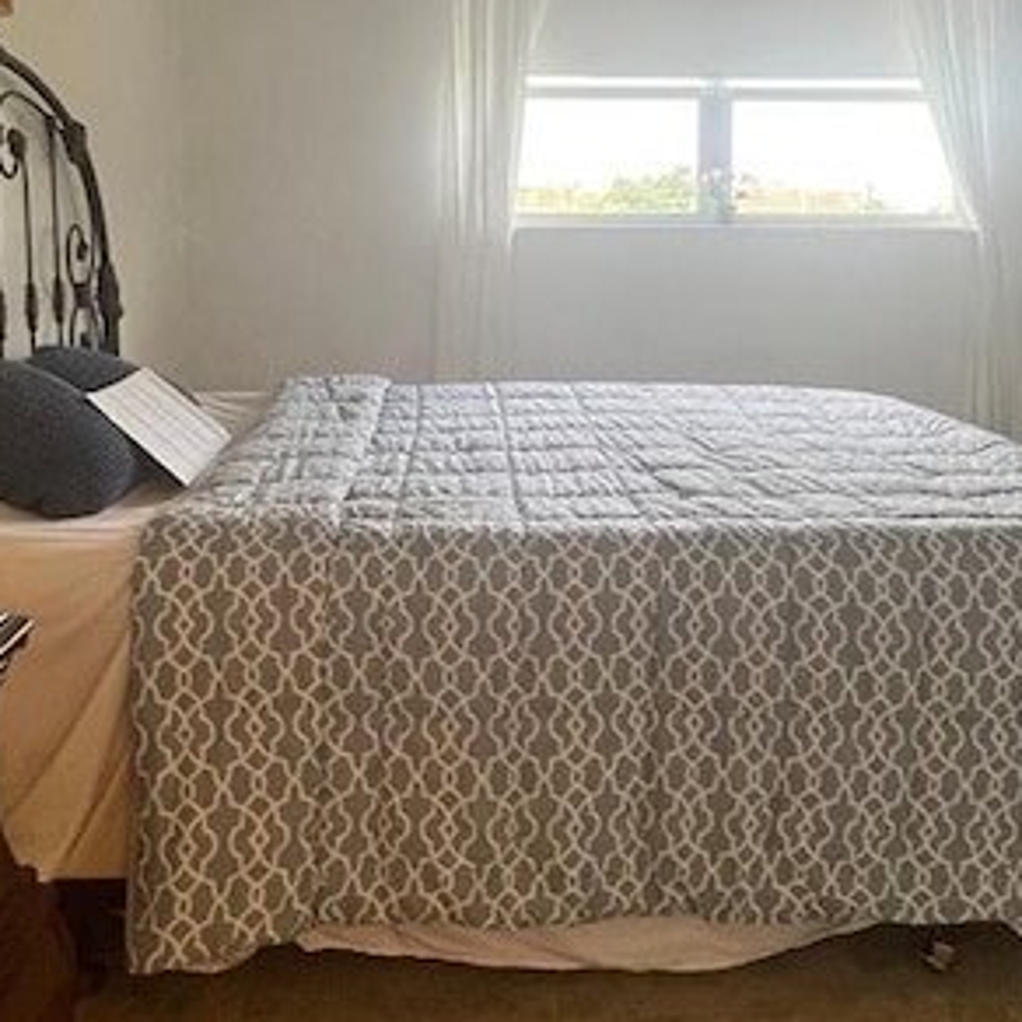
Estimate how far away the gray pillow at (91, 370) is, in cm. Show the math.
Endpoints: (32, 352), (121, 381)
Actual size ≈ 19.0 cm
Size in pixels = √((121 − 32)² + (381 − 352)²) = 94 px
Focal length ≈ 1230 px
Distance from the camera = focal length × actual size / size in pixels = 1230 × 19.0 / 94 = 248.6 cm
